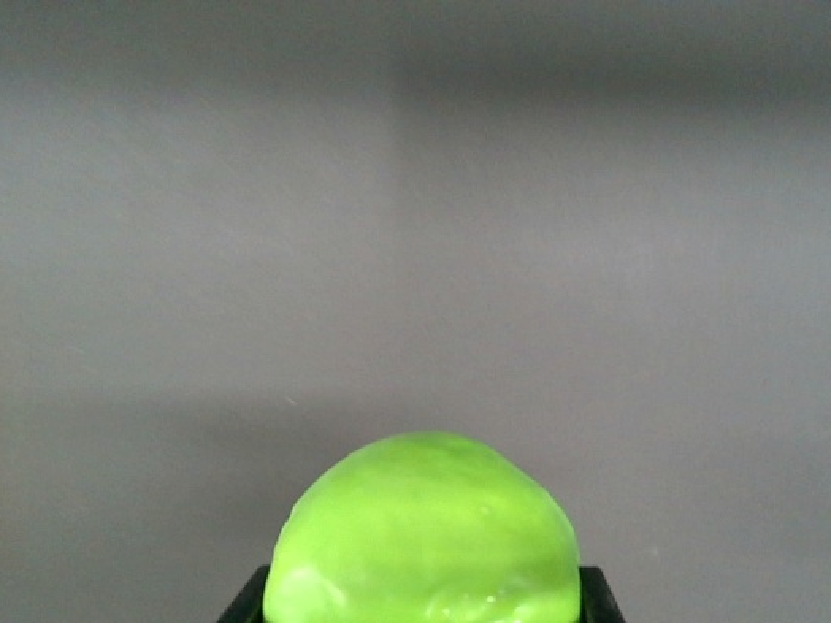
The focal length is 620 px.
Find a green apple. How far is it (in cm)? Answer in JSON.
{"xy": [424, 593], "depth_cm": 11.6}
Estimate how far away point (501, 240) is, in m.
0.427
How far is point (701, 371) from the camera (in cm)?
43.7
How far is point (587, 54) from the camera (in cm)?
40.5
